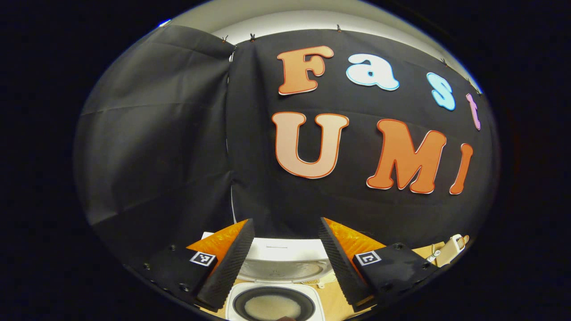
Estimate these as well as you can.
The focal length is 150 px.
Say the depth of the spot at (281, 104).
Looks like 605 mm.

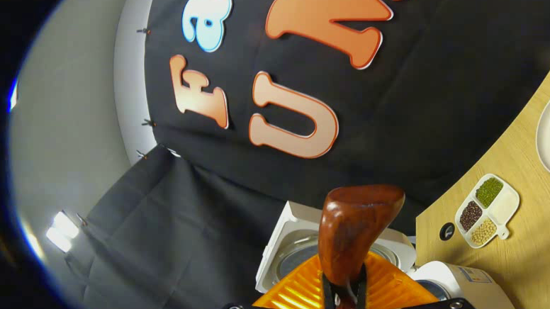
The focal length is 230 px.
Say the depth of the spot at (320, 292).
Looks like 88 mm.

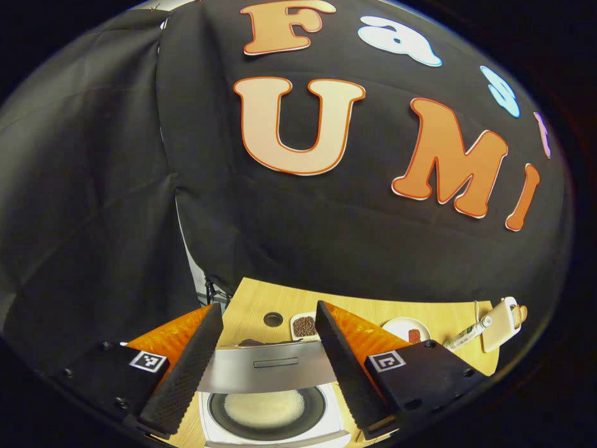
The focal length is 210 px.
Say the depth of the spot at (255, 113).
Looks like 458 mm.

